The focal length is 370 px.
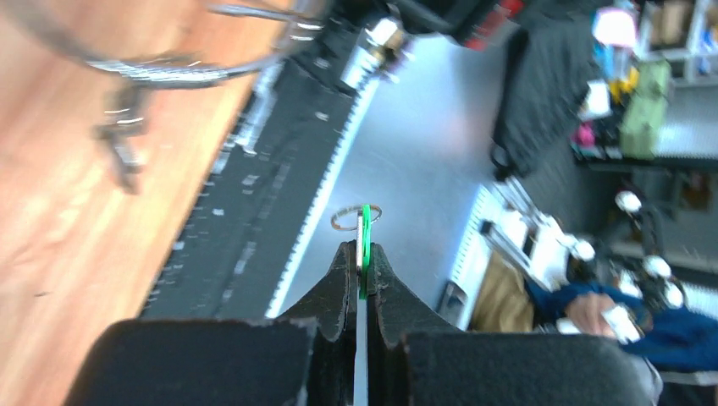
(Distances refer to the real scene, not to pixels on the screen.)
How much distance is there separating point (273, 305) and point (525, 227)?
640 mm

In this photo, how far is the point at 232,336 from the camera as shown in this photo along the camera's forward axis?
0.032 m

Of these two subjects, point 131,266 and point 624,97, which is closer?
point 131,266

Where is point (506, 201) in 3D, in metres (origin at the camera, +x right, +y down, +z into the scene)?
(0.295, -0.010, 0.764)

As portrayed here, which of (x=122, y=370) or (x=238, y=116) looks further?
(x=238, y=116)

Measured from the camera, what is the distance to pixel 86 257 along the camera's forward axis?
266mm

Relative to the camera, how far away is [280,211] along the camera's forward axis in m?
0.377

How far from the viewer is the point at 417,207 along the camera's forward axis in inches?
21.76

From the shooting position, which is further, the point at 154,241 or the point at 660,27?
the point at 660,27

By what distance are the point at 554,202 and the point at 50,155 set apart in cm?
354.1

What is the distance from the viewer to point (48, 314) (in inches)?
10.03

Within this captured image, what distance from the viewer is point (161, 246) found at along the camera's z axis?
303 mm

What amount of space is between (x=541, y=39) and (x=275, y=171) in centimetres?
49.8

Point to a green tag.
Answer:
[366, 230]

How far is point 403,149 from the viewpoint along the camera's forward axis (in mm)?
508

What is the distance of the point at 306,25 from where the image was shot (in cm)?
36.5

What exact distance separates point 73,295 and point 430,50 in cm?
49.5

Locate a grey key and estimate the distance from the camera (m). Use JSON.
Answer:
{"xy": [118, 144], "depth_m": 0.271}

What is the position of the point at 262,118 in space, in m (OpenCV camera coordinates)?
(-0.099, -0.084, 0.351)
